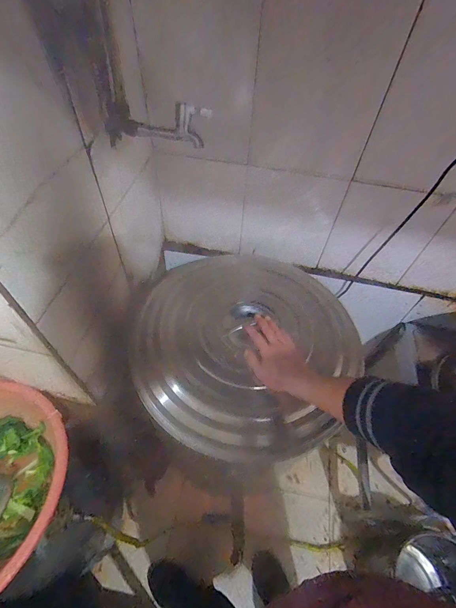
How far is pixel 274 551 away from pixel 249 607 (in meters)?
0.172

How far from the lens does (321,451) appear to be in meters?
1.278

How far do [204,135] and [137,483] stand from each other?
4.001ft

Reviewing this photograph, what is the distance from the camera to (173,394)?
58.7 centimetres

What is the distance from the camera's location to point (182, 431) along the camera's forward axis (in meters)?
0.561

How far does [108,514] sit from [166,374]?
0.842 meters

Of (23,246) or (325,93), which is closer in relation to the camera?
(23,246)

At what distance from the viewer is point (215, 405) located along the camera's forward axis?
0.590 meters

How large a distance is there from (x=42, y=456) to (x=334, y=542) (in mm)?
1068

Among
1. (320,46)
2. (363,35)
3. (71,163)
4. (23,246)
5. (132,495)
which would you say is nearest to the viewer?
(23,246)

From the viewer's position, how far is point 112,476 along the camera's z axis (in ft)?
3.729

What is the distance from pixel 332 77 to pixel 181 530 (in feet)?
4.807

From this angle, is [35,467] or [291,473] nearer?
[35,467]

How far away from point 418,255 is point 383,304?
196 mm

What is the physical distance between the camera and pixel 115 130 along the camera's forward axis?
528 mm

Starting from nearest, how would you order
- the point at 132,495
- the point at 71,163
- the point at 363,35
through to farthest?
the point at 71,163 → the point at 363,35 → the point at 132,495

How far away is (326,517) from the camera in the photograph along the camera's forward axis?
1.135 m

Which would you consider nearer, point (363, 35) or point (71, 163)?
point (71, 163)

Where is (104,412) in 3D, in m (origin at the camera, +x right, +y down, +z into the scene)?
(-0.501, 0.440, 1.197)

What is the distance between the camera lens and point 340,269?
2.873ft

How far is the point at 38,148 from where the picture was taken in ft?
1.222

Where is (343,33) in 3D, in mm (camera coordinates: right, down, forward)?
(218, -509, 556)

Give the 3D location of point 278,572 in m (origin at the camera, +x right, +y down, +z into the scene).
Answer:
(0.179, 0.946, 1.042)
